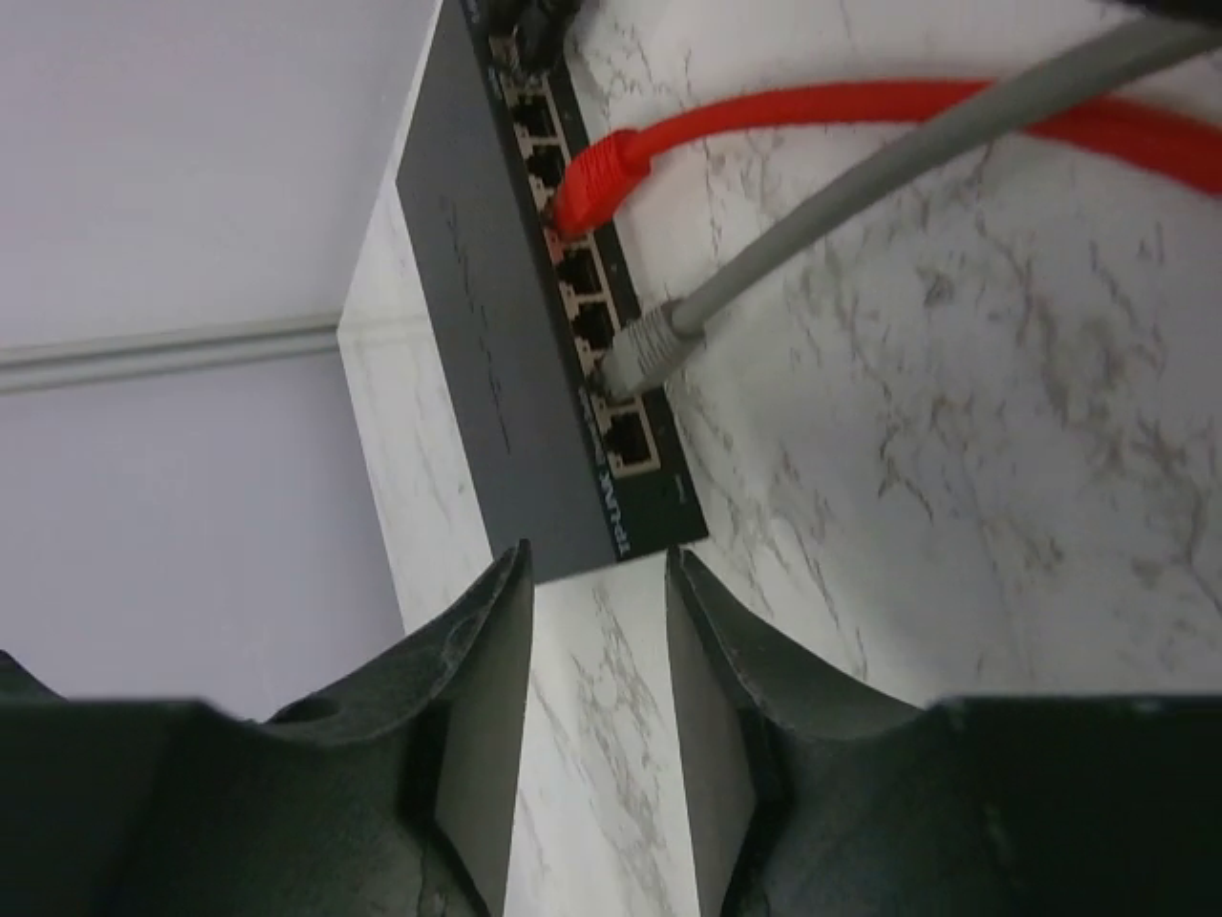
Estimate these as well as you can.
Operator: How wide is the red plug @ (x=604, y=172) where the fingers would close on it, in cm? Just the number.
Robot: 1.5
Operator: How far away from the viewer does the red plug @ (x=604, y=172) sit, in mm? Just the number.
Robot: 162
